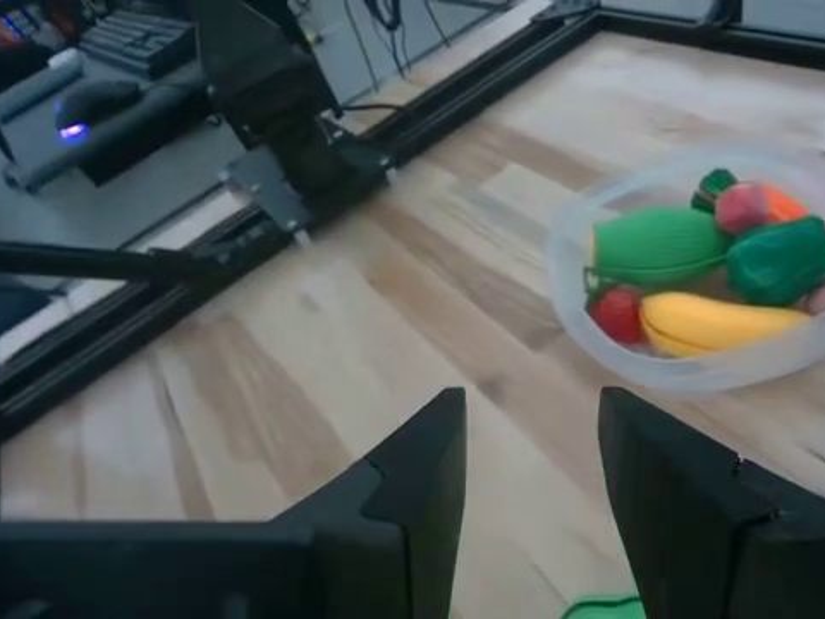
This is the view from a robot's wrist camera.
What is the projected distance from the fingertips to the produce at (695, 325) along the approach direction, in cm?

18.3cm.

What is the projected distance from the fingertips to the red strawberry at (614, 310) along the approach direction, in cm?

21.1cm.

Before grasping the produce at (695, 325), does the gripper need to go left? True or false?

False.

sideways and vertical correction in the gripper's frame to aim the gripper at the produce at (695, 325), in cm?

10.3cm to the right, 5.6cm down.

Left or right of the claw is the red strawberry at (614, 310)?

Right.

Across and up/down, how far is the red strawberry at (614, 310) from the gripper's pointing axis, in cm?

6.6cm to the right, 5.7cm down.

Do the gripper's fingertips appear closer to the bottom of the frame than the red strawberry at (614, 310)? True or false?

True.

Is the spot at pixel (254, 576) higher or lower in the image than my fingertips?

Lower.

